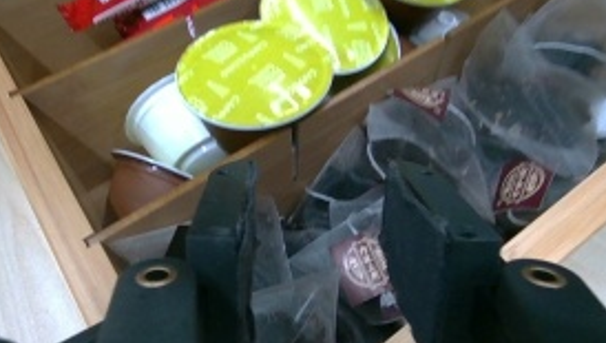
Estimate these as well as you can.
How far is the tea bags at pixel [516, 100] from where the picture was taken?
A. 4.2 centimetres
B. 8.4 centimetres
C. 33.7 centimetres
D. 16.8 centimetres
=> D
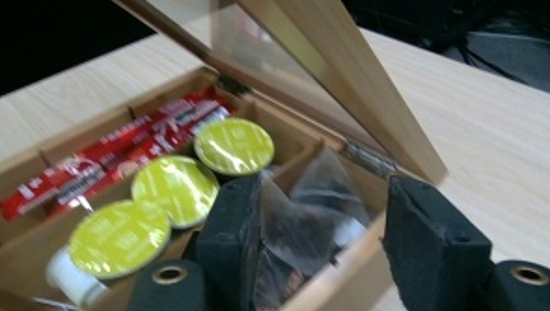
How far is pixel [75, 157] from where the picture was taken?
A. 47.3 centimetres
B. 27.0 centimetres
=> B
